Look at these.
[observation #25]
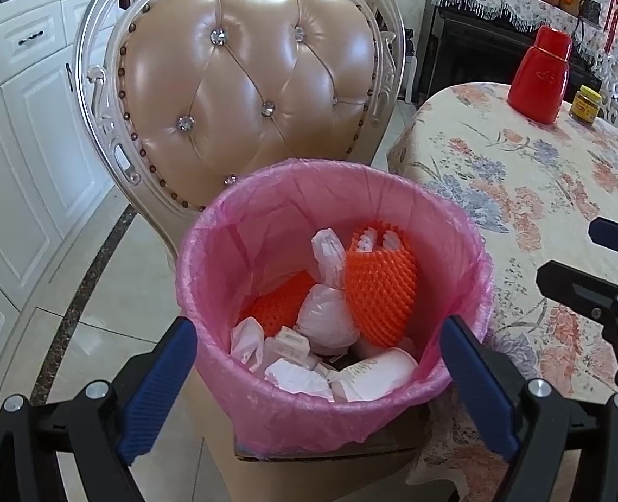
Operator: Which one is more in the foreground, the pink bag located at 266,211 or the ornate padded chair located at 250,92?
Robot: the pink bag
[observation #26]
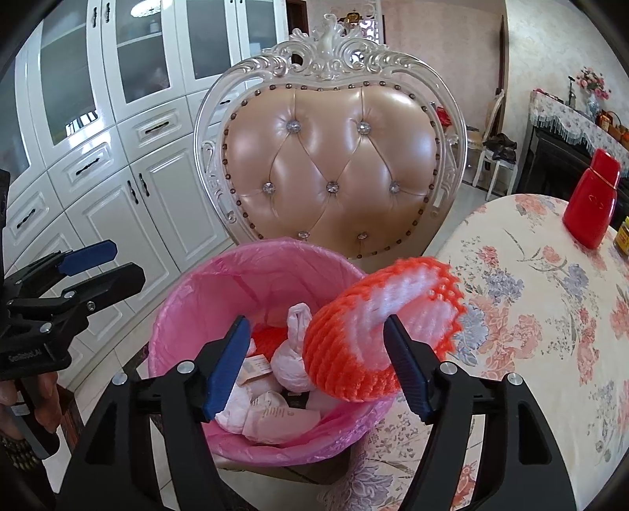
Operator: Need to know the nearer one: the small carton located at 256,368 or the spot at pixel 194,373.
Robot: the spot at pixel 194,373
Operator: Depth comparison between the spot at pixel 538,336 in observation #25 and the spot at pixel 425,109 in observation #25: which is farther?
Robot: the spot at pixel 425,109 in observation #25
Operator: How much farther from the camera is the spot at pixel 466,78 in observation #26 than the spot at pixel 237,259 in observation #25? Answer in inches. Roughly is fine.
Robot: 75 in
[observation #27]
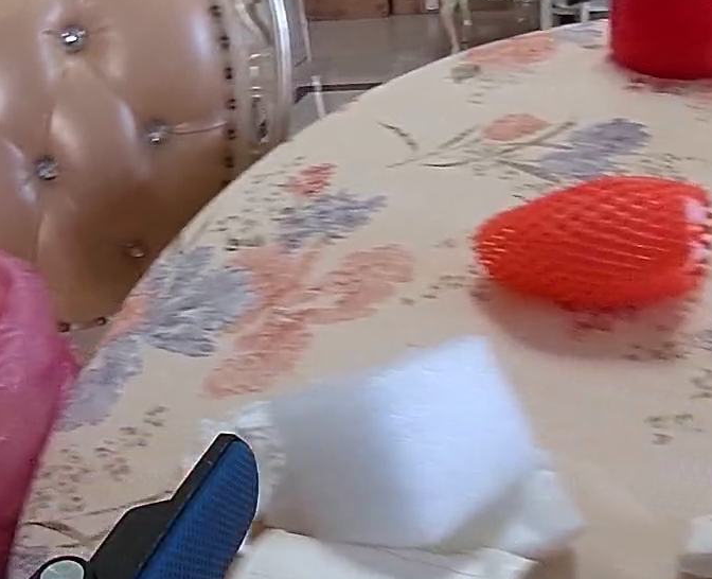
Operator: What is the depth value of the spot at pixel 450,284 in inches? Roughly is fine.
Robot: 14 in
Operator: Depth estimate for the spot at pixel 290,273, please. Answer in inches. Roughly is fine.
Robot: 16 in
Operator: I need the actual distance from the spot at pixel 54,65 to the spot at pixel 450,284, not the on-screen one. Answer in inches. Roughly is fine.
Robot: 18 in
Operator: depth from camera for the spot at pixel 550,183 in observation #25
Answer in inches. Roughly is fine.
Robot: 17 in
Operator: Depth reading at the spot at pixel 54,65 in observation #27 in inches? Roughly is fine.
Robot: 22 in
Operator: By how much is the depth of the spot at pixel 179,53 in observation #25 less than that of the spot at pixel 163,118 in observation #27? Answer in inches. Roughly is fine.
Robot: 10 in
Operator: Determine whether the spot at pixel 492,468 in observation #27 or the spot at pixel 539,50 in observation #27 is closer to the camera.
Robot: the spot at pixel 492,468 in observation #27
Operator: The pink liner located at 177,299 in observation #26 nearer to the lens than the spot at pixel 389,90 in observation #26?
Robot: yes
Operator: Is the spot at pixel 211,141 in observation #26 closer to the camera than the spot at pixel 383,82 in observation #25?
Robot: yes
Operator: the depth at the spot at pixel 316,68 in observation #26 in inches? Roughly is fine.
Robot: 14 in
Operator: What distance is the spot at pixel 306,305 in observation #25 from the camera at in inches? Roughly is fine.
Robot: 14 in
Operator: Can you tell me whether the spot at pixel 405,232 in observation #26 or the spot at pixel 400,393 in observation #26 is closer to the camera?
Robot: the spot at pixel 400,393 in observation #26
